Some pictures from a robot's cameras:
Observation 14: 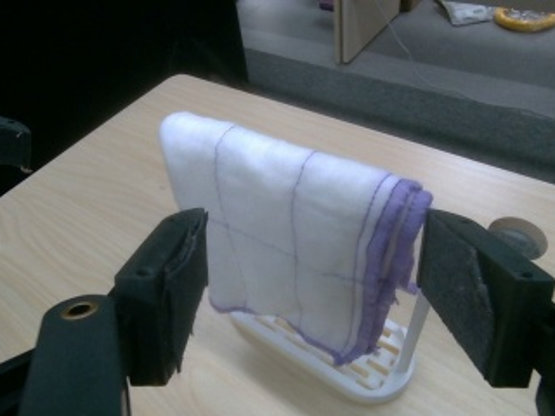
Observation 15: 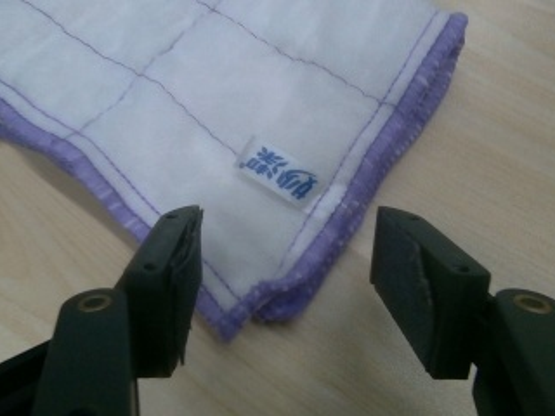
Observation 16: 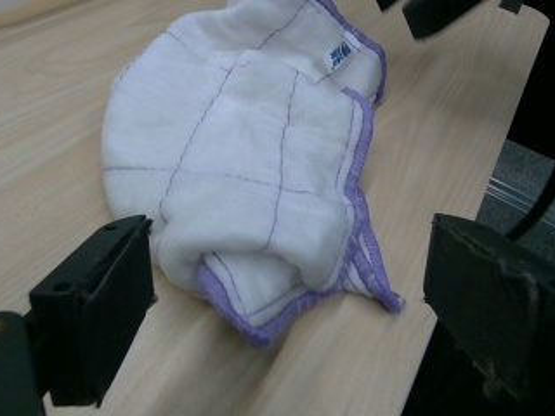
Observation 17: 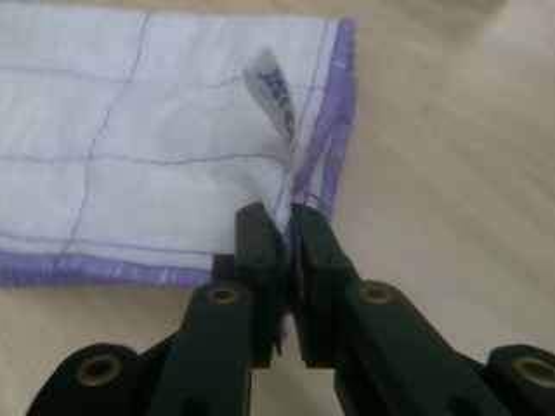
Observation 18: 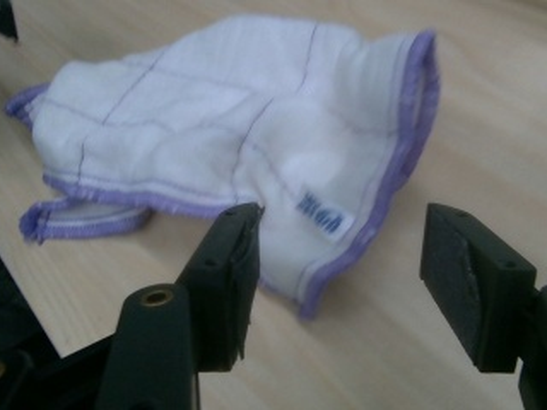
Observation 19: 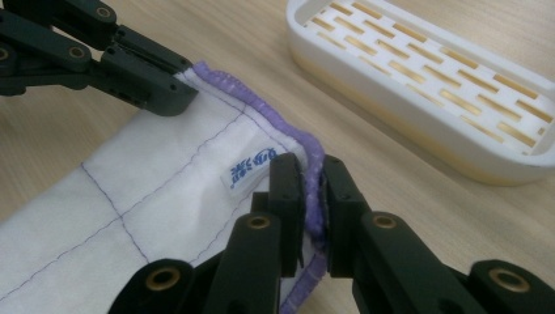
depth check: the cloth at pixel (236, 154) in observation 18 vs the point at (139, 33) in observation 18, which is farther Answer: the point at (139, 33) in observation 18
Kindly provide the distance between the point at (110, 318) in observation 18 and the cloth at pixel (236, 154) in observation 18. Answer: It comes to 9 cm.
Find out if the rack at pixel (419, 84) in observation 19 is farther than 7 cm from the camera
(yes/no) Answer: yes
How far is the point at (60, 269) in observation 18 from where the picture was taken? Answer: Looks like 19 cm.
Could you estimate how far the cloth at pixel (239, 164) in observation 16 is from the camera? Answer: The cloth at pixel (239, 164) in observation 16 sits about 16 cm away.
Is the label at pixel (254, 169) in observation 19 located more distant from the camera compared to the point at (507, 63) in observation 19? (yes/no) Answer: no
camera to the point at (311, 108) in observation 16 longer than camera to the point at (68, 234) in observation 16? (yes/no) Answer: yes
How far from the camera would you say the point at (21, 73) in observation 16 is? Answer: 21 cm from the camera.
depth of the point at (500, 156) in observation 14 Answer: It's 124 cm away.
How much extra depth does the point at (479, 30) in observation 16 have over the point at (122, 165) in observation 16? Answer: by 21 cm
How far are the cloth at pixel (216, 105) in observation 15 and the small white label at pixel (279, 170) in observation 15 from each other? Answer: My estimate is 4 cm.
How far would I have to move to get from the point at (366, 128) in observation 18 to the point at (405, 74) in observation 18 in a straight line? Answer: About 3 cm.
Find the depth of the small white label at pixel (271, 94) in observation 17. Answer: The camera is 12 cm from the small white label at pixel (271, 94) in observation 17.
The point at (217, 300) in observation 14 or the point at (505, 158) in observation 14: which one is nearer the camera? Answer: The point at (217, 300) in observation 14, by the look of it.
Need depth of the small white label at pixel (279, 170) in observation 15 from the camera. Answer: 13 cm, roughly.
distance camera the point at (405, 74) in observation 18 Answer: About 13 cm from the camera.
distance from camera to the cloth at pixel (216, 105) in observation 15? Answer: I'd say 15 cm.
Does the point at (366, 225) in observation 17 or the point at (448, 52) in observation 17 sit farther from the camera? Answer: The point at (448, 52) in observation 17 is more distant.
